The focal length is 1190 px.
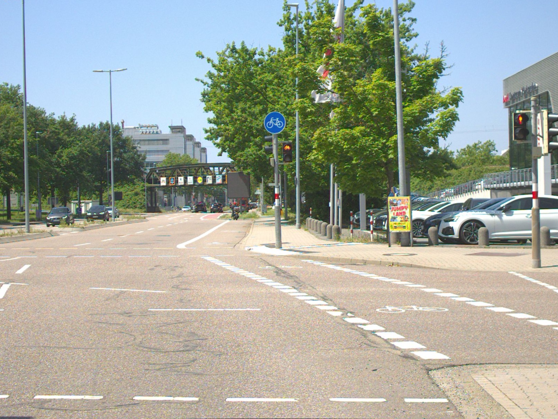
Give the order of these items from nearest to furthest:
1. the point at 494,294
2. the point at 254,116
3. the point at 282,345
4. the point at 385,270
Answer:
the point at 282,345
the point at 494,294
the point at 385,270
the point at 254,116

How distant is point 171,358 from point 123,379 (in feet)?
4.10

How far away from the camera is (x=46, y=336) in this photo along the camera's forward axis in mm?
12293

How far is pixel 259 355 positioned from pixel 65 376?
2.02 metres

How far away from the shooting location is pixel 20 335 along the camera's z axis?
40.9 feet

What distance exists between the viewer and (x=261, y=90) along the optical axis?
65030 millimetres

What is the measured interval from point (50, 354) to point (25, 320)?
2.69 metres

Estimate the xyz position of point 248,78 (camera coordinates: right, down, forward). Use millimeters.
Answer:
(-1710, -7279, 66739)

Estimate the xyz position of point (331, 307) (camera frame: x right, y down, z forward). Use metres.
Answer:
(0.66, 1.23, 15.18)

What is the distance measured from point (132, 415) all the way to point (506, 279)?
1304 cm

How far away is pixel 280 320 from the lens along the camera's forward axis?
13.7 metres

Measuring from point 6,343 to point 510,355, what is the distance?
16.0ft

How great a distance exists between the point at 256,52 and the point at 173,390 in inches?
2269

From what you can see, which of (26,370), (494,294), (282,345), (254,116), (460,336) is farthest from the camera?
(254,116)

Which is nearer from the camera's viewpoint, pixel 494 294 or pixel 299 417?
pixel 299 417

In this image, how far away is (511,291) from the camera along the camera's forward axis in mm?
17470

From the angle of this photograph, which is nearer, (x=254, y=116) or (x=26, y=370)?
(x=26, y=370)

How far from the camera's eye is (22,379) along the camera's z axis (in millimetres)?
9517

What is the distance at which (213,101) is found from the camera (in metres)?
79.0

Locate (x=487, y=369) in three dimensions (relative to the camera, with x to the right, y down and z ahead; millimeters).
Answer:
(1772, 1348, 10195)

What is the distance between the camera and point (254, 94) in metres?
66.0

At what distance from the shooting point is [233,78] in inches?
2573

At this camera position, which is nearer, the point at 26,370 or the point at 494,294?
the point at 26,370
